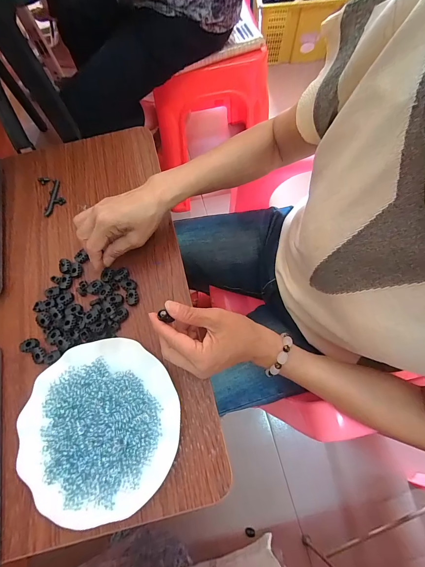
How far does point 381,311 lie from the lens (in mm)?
256

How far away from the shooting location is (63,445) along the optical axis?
1.028 ft

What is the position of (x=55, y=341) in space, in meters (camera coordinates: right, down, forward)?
(-0.211, 0.077, 0.370)

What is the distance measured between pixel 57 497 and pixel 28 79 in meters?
0.57

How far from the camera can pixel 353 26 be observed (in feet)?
0.76

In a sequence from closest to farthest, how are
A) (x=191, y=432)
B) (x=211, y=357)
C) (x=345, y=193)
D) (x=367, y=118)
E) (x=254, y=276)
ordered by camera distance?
(x=367, y=118) < (x=345, y=193) < (x=211, y=357) < (x=191, y=432) < (x=254, y=276)

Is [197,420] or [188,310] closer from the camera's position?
[188,310]

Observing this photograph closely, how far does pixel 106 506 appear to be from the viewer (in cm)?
29.8

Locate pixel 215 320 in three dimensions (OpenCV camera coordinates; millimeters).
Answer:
(2, 40, 312)

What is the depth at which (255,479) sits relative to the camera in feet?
2.63

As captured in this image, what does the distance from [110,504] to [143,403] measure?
0.10 meters

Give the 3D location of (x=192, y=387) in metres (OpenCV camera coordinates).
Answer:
(-0.026, 0.132, 0.361)

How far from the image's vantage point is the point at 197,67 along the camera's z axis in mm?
619

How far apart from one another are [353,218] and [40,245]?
440 mm

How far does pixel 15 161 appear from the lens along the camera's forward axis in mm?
484

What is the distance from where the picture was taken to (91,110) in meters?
0.64

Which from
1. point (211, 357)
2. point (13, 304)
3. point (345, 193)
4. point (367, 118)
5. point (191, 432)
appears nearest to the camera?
point (367, 118)

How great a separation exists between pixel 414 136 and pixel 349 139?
0.05m

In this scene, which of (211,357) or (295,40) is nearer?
(211,357)

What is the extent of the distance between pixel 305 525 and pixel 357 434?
0.55 meters

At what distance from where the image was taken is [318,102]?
0.27 meters

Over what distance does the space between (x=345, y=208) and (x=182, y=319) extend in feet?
0.65

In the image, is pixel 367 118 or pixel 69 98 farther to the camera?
pixel 69 98
